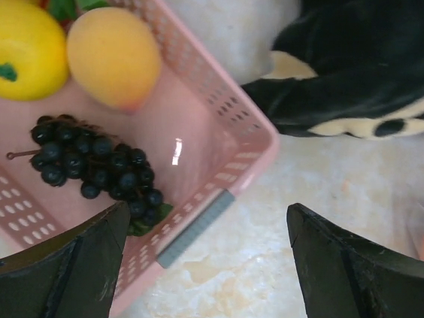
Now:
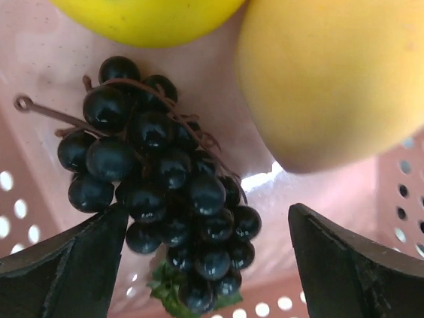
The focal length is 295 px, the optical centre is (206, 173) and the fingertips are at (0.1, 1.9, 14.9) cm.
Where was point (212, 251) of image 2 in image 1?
[123, 174]
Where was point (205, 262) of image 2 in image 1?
[122, 180]
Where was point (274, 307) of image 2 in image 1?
[193, 201]
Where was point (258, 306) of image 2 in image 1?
[185, 206]
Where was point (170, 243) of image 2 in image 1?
[101, 183]
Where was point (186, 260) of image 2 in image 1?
[118, 191]
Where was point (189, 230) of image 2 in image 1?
[107, 171]
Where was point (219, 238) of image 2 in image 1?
[122, 165]
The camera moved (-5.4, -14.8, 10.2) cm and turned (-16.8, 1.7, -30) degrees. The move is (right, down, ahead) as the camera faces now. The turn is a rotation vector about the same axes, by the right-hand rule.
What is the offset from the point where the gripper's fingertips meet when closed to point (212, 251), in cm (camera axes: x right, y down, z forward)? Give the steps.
In image 1: (123, 174)
Lens distortion: small
Corrected for the turn = (123, 174) rotated by (16.8, -1.7, 30) degrees = (143, 40)
Shift in y = 40 - 251 = -211 px
Pixels from centre = 40 - 173 = -133 px
Depth = (focal length * move down - pixels from centre * move ahead) / shift = (295 * (-14.8) - (-133) * 10.2) / (-211) = (-4366 - (-1356.6)) / (-211) = -3009.4 / (-211) = 14.3 cm
Right of the camera = (x - centre x) * depth / focal length = (212 - 206) * 14.3 / 295 = 0.3 cm
Down from the camera = (y - centre y) * depth / focal length = (251 - 173) * 14.3 / 295 = 3.8 cm
Offset = (right, down, depth) - fingertips = (0.3, 3.8, 14.3) - (0.1, 1.9, 14.9) = (0.2, 1.9, -0.6) cm
Between the fingers? yes
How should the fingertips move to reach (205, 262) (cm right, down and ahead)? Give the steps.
In image 1: (122, 180)
Lens distortion: small
Corrected for the turn = (122, 180) rotated by (16.8, -1.7, 30) degrees = (139, 46)
Shift in y = 46 - 262 = -216 px
Pixels from centre = 46 - 173 = -127 px
Depth = (focal length * move down - pixels from centre * move ahead) / shift = (295 * (-14.8) - (-127) * 10.2) / (-216) = (-4366 - (-1295.4)) / (-216) = -3070.6 / (-216) = 14.2 cm
Right of the camera = (x - centre x) * depth / focal length = (205 - 206) * 14.2 / 295 = 0.0 cm
Down from the camera = (y - centre y) * depth / focal length = (262 - 173) * 14.2 / 295 = 4.3 cm
Offset = (right, down, depth) - fingertips = (0.0, 4.3, 14.2) - (0.1, 1.9, 14.9) = (-0.1, 2.4, -0.7) cm
Between the fingers? yes
